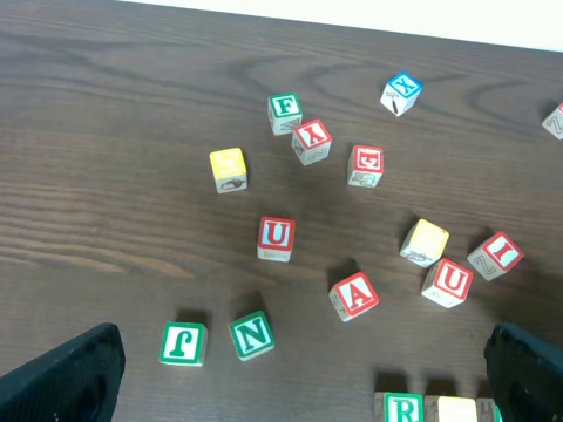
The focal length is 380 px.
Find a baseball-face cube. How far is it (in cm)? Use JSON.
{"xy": [311, 141], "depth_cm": 38.0}
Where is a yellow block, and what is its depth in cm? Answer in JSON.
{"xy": [226, 160], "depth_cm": 36.1}
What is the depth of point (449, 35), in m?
0.51
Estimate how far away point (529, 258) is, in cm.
38.3
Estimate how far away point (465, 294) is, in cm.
32.9
